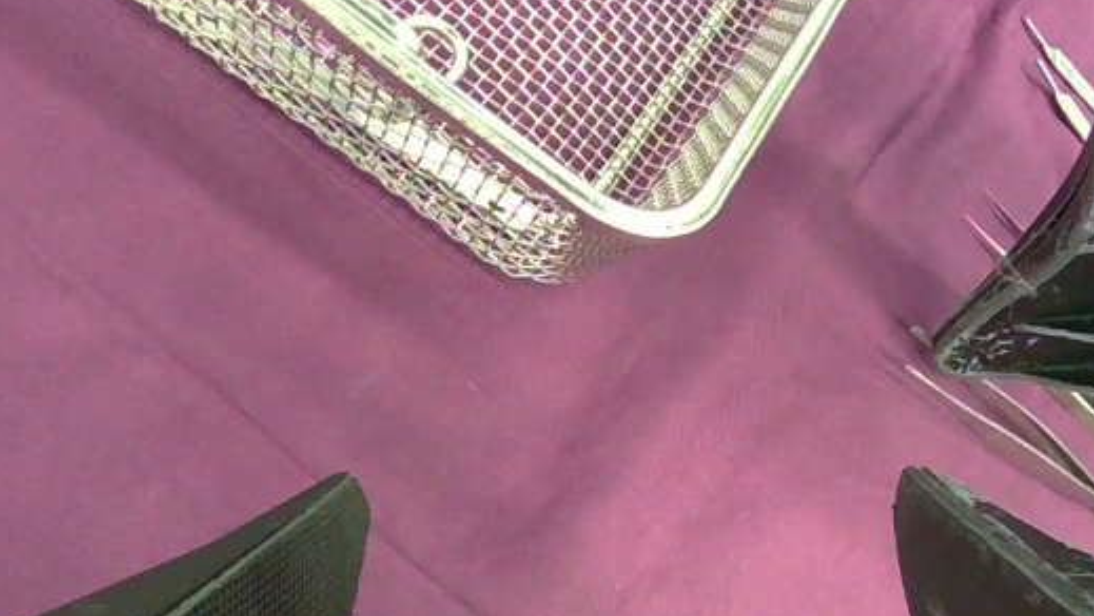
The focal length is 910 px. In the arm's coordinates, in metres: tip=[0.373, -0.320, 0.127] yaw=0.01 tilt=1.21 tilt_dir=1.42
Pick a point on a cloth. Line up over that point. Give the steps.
Cloth: at (98, 319)
Spot straight below the gripper: (480, 556)
Error right in the image: about -0.096 m
Error up in the image: about 0.051 m
Image right, in the arm's axes = (cos(yaw), sin(yaw)) = (cos(0.01), sin(0.01)) = (1.000, 0.010)
Image up, in the arm's axes = (-sin(yaw), cos(yaw)) = (-0.010, 1.000)
Move = error right * image right + error up * image up = -0.096 * (1.000, 0.010) + 0.051 * (-0.010, 1.000) = (-0.097, 0.050) m
Target = tip + move = (0.373, -0.320) + (-0.097, 0.050) = (0.276, -0.270) m
Distance to move = sqrt((-0.097)^2 + 0.050^2) = 0.109 m
Lined up before the move (within 0.02 m)? 0.109 >= 0.02, so no
